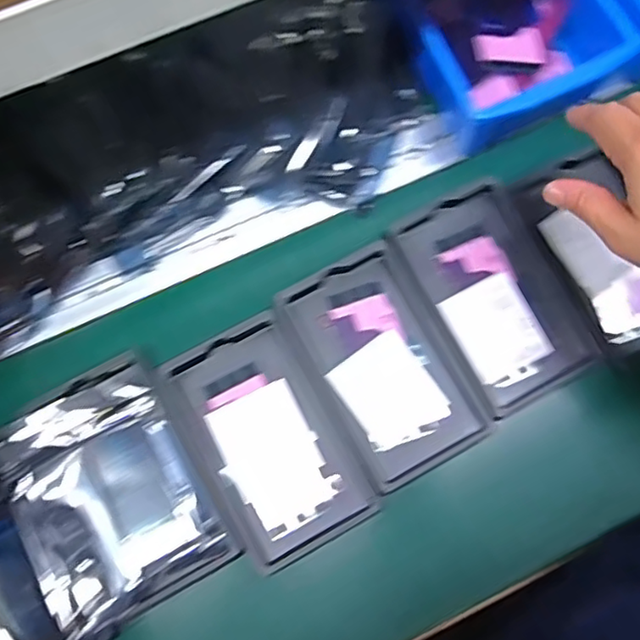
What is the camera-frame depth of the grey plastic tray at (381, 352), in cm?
43.1
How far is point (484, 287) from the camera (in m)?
0.436
